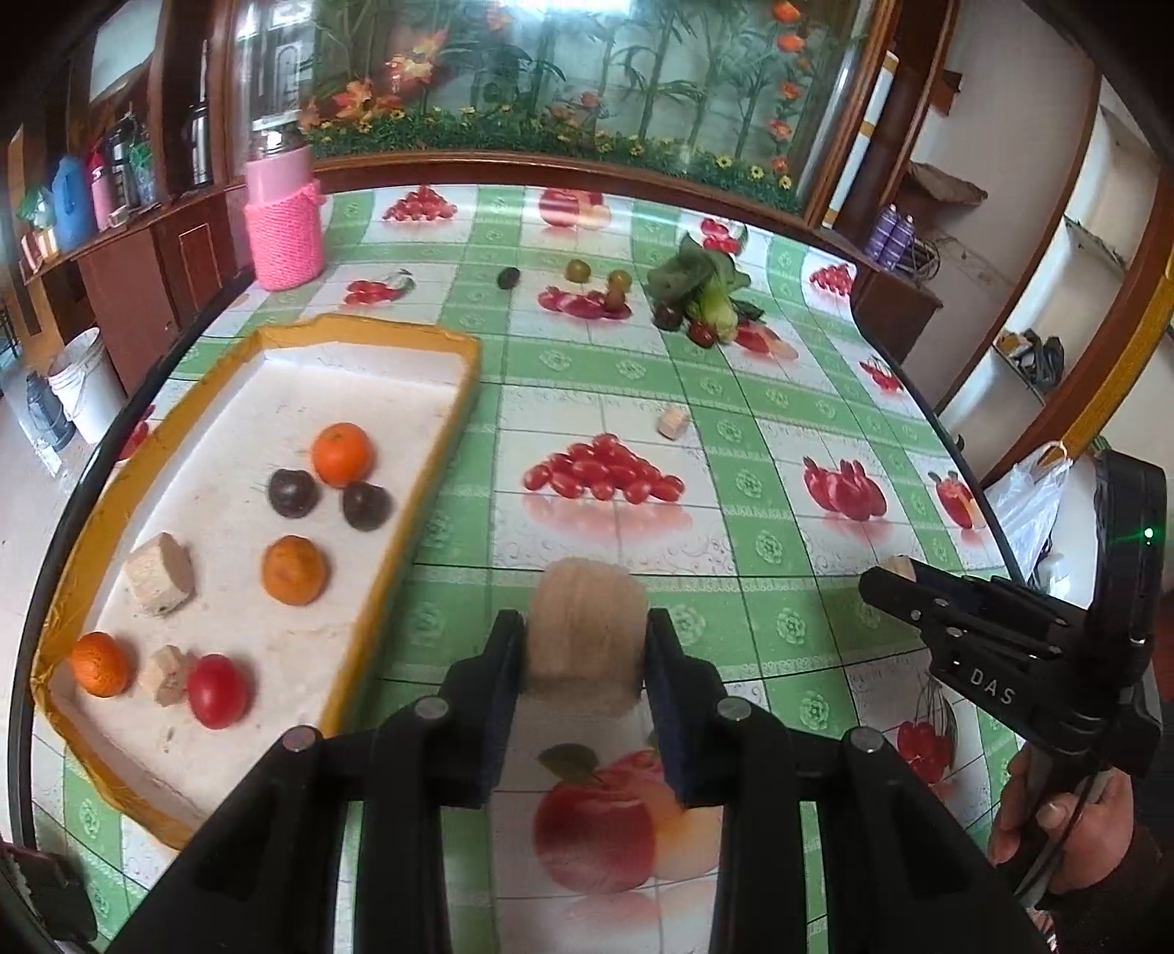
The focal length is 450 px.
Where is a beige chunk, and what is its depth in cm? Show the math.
Position in the image: (588, 607)
Edges: (527, 631), (643, 641)
Size in pixels = √((643 - 527)² + (641 - 631)²) = 116 px
Physical size ≈ 2.9 cm
Distance from the camera = focal length · physical size / size in pixels = 450 · 2.9 / 116 = 11.2 cm
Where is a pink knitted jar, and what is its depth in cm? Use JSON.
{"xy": [287, 227], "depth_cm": 29.1}
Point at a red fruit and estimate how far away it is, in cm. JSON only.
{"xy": [536, 478], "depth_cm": 25.4}
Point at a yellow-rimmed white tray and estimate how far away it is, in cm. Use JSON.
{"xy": [250, 419], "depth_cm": 23.8}
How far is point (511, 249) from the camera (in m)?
0.446
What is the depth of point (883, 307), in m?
1.162
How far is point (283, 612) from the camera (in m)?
0.176
